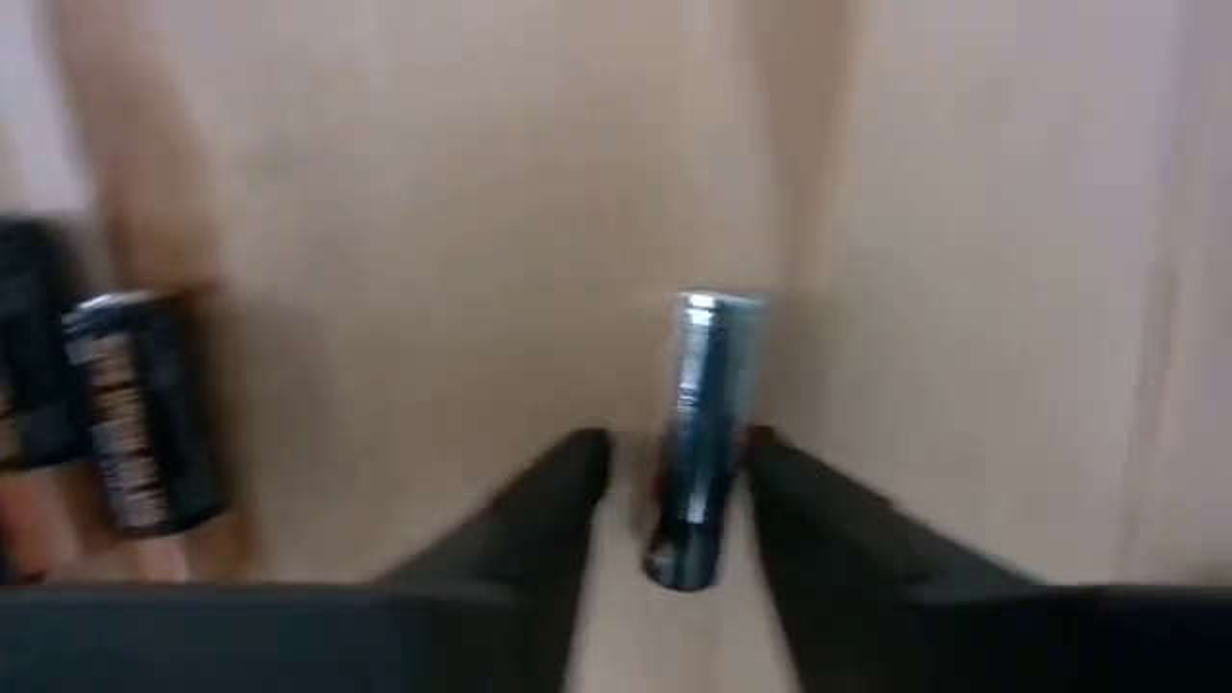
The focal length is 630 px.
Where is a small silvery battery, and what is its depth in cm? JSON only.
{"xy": [697, 428], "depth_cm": 9.0}
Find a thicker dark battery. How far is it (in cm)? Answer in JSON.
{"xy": [135, 412], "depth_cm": 8.2}
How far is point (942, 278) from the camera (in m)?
0.095
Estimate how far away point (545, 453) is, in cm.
9.4
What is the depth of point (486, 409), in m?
0.092
